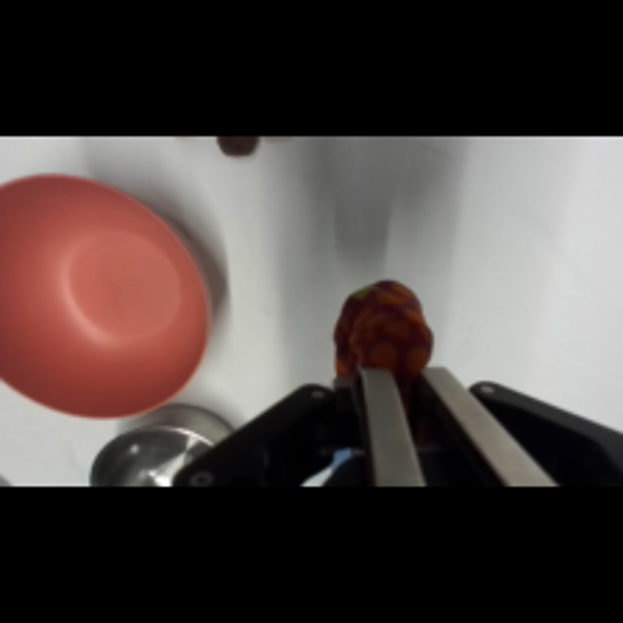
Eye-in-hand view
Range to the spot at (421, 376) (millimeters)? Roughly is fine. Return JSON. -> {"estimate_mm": 115}
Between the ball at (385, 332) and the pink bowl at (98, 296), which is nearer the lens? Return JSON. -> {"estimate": "ball"}
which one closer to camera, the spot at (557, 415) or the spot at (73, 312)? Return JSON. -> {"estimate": "spot at (557, 415)"}
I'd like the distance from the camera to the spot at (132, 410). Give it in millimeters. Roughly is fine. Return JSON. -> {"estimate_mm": 256}
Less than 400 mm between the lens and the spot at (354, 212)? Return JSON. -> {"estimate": true}
